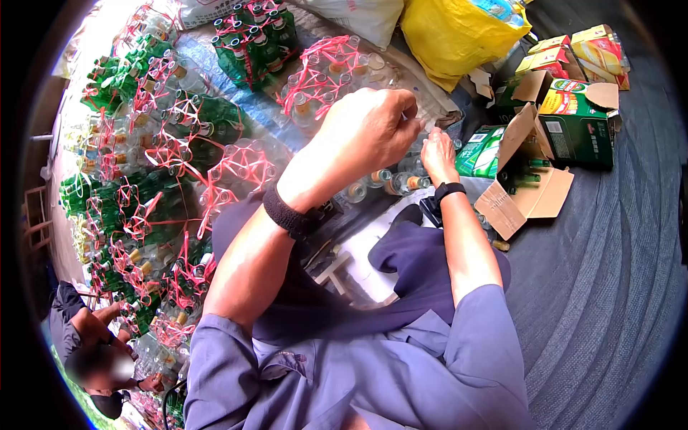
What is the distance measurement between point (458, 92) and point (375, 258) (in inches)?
27.82

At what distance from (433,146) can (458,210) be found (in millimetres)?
149

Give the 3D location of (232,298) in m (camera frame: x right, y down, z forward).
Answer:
(-0.137, 0.090, 0.199)

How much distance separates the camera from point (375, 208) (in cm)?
74.6

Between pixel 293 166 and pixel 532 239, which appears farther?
pixel 532 239

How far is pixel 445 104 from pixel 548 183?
0.486 meters

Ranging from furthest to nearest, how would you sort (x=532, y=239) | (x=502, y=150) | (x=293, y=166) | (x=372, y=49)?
(x=372, y=49), (x=532, y=239), (x=502, y=150), (x=293, y=166)

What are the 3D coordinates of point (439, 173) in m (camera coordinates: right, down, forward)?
(0.153, -0.080, 0.397)

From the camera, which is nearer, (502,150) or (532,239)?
(502,150)

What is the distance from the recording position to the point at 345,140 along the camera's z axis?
0.176m

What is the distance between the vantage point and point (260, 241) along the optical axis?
7.61 inches

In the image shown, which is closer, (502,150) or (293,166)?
(293,166)

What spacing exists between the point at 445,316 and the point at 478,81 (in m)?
0.875

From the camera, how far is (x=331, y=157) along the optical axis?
17.7 centimetres

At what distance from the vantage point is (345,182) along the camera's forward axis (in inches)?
7.28

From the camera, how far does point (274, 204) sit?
0.604 ft

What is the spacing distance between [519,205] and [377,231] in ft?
1.635

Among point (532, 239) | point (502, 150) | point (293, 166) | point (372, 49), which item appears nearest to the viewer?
point (293, 166)

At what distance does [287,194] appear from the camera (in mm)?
186

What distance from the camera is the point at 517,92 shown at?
570mm

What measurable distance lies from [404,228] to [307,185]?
0.563 metres

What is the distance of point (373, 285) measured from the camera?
0.787 metres

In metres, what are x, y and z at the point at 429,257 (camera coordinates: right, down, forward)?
(0.146, 0.086, 0.434)
